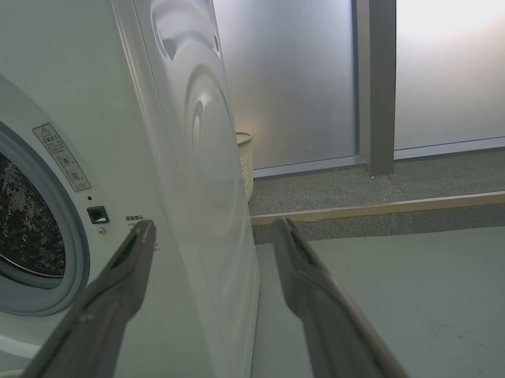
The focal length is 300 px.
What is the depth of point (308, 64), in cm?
112.1
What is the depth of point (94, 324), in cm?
6.9
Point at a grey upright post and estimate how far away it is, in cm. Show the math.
Position in the image: (375, 72)
Edges: (356, 73), (395, 73)
Size in pixels = 395 - 356 = 39 px
Real size ≈ 12.9 cm
Distance from the camera = focal length · real size / size in pixels = 300 · 12.9 / 39 = 99.2 cm
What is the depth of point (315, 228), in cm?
99.5
